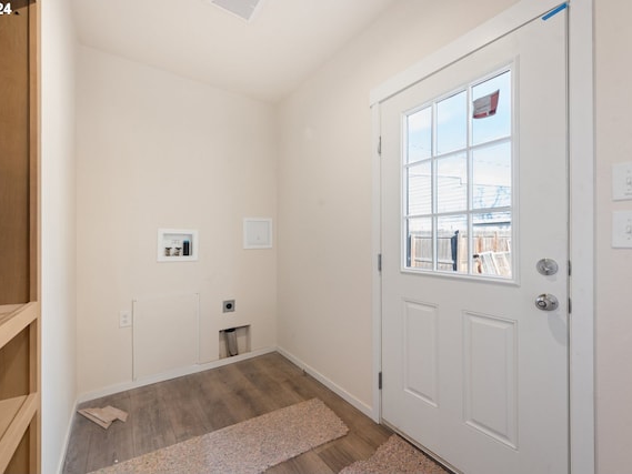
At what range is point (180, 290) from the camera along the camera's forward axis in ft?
8.65

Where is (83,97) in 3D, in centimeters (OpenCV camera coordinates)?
(-166, -100, 225)

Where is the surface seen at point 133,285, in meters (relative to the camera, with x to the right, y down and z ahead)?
(-1.41, 0.38, 2.43)

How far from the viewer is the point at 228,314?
289cm

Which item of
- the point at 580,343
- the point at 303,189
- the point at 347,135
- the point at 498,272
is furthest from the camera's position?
the point at 303,189

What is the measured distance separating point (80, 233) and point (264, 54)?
1.87 metres

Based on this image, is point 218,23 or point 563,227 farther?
point 218,23

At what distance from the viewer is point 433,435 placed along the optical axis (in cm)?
163

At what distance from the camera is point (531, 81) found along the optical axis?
1250 millimetres

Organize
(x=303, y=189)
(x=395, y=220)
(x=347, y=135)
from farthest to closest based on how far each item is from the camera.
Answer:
(x=303, y=189) → (x=347, y=135) → (x=395, y=220)

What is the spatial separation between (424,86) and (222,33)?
1.42 metres

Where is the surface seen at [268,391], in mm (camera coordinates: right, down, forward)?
(-358, 1162, 2358)

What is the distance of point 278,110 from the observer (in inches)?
124

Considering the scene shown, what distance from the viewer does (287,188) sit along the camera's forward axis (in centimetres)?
298

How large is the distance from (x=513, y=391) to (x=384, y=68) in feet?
6.01

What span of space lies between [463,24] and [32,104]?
1778mm

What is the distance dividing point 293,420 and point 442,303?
3.92 ft

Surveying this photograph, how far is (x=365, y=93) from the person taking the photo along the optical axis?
2052mm

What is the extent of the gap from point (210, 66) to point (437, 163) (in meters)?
1.98

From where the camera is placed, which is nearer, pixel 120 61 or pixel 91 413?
pixel 91 413

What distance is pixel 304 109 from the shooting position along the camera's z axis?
8.89 feet

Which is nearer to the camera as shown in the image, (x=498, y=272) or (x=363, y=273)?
(x=498, y=272)

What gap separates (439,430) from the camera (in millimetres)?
1605
